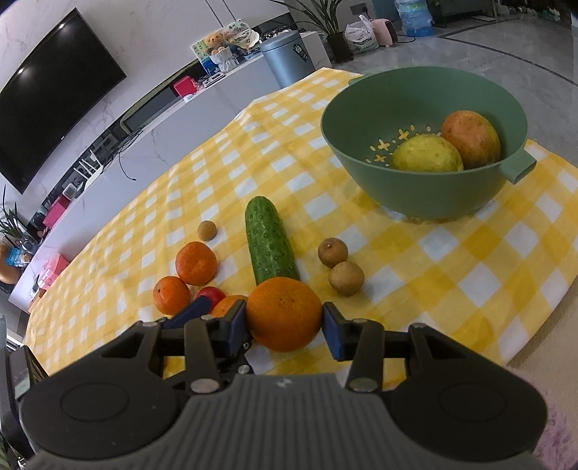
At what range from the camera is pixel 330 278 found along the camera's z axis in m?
0.21

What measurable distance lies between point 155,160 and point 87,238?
2.585ft

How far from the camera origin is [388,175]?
16.8 centimetres

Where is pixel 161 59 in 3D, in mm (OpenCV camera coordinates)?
(-802, -1195, 1332)

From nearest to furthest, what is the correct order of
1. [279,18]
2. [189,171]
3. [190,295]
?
[190,295]
[189,171]
[279,18]

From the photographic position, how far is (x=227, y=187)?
386 mm

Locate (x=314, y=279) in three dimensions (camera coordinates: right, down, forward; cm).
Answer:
(2.6, 3.2, 23.6)

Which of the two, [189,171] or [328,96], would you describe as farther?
[189,171]

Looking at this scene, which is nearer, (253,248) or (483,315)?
(483,315)

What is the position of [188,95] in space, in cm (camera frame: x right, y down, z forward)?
(-60.7, -92.6, 145.7)

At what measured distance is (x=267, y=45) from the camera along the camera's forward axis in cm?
120.3

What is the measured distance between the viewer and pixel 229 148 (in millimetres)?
456

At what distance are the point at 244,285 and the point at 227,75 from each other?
1558mm

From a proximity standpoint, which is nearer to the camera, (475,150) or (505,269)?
(505,269)

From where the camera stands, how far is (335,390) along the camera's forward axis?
56 mm

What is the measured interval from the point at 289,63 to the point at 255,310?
1.53 metres

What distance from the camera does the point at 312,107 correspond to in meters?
0.43

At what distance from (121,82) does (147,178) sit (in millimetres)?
703

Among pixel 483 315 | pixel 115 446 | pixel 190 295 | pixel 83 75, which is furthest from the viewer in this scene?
pixel 83 75

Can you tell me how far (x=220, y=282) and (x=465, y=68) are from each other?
1688 millimetres

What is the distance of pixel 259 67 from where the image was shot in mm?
1394

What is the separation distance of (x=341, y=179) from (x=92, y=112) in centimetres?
188.1

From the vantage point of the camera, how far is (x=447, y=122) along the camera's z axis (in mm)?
208
